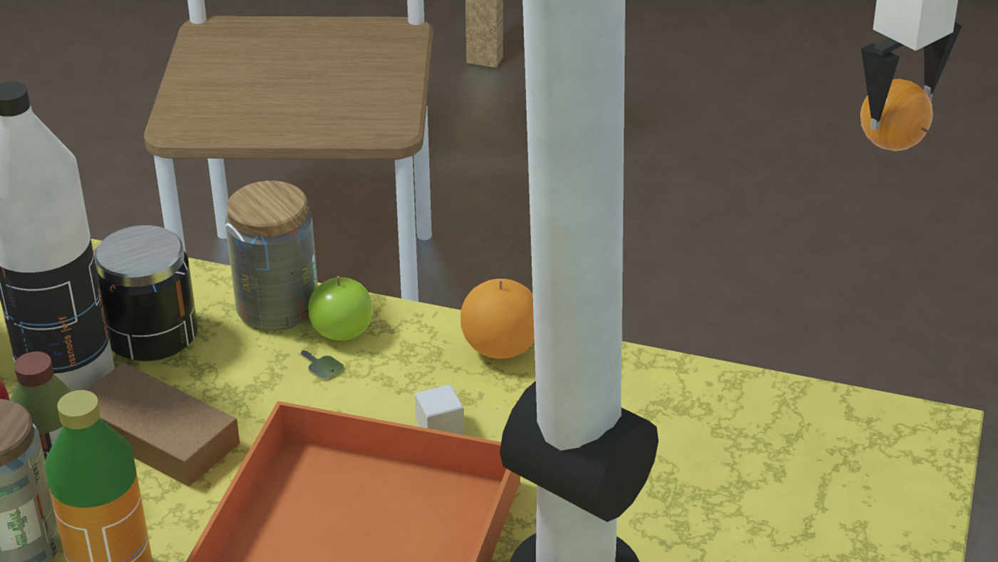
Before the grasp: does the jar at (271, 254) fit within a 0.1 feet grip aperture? No.
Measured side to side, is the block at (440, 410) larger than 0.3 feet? No.
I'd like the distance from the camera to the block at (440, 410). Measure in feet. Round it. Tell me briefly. It's roughly 5 feet from the lens.
